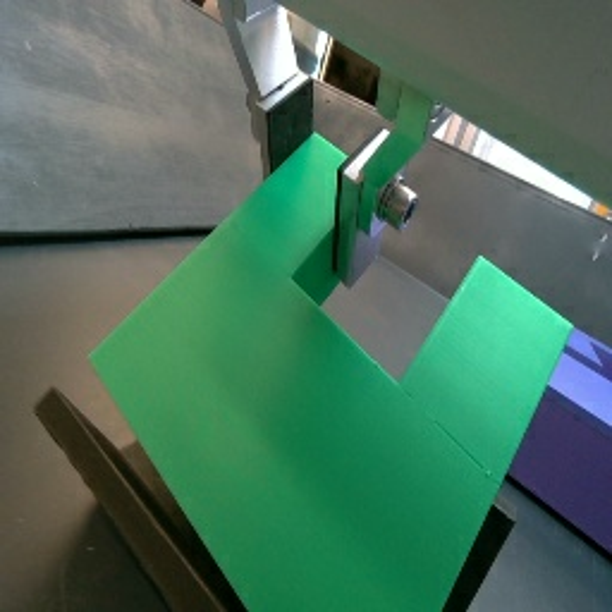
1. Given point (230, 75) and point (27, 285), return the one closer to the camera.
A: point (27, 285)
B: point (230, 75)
A
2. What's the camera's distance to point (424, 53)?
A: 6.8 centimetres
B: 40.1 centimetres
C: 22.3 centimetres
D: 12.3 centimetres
A
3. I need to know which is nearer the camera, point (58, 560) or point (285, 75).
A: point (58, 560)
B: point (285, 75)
A
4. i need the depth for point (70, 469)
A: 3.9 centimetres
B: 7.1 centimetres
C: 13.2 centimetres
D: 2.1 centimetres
C
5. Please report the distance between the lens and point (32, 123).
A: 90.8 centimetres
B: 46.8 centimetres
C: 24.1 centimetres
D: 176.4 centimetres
C
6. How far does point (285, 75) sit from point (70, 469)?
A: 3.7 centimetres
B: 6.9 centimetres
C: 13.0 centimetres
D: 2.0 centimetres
C
